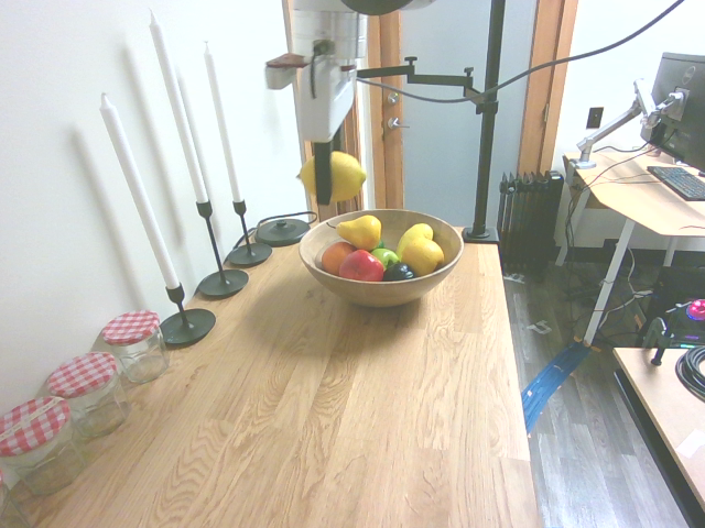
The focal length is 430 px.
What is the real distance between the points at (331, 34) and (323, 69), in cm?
5.3
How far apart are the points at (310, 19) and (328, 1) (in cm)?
2.7
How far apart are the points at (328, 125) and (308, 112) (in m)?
0.025
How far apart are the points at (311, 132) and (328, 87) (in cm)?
5.1
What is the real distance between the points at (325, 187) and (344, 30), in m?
0.187
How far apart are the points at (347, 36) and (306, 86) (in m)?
0.081
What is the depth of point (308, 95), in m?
0.460
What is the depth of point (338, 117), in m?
0.518
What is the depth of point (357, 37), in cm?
48.9
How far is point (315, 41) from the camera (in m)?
0.481
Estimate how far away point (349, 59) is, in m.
0.512
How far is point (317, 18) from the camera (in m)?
0.468
